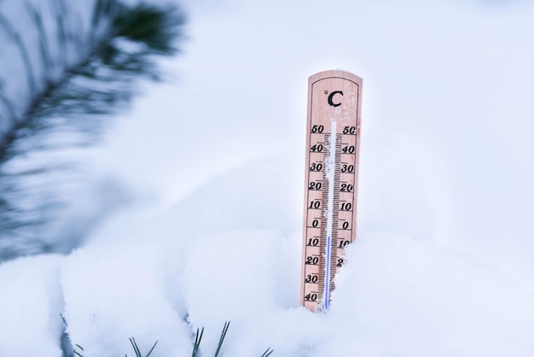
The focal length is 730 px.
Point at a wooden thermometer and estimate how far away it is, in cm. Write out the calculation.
Location: (329, 182)
Opposite edges: (319, 310), (338, 71)
Size in the image = √((338 - 319)² + (310 - 71)²) = 240 px
True size ≈ 17.5 cm
Distance = focal length × true size / size in the image = 730 × 17.5 / 240 = 53.2 cm
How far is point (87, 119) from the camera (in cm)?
54.5
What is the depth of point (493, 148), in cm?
59.2
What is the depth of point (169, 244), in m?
0.589
